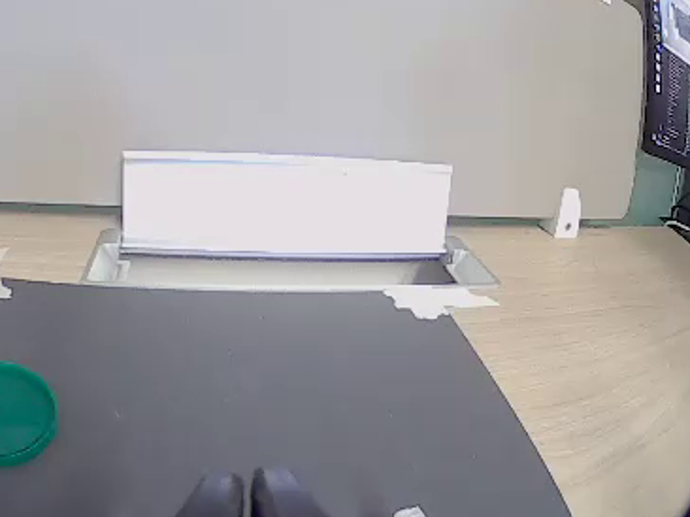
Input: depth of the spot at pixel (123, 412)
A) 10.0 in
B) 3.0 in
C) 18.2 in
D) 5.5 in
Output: A) 10.0 in
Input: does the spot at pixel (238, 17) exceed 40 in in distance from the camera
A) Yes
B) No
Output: B) No
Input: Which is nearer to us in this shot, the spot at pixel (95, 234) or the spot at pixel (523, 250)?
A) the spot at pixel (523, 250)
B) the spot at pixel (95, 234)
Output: B) the spot at pixel (95, 234)
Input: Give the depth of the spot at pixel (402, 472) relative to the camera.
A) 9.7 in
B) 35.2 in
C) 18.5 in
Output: A) 9.7 in
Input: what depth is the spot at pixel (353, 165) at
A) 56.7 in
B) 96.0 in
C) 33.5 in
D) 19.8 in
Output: D) 19.8 in
